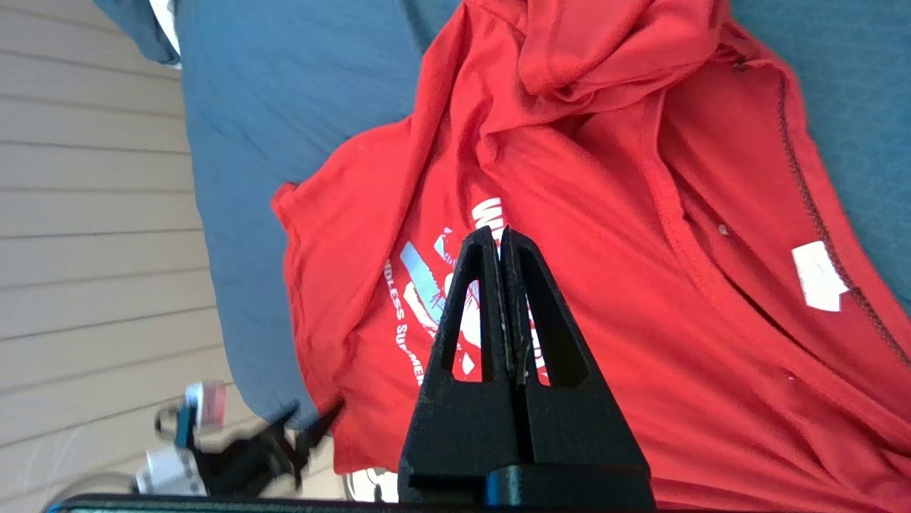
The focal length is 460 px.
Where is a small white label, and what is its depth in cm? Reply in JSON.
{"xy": [823, 287], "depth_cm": 21.1}
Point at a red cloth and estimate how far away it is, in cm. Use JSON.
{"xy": [608, 120], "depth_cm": 26.7}
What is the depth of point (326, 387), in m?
0.546
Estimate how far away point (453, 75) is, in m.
0.330
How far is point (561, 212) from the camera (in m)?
0.283
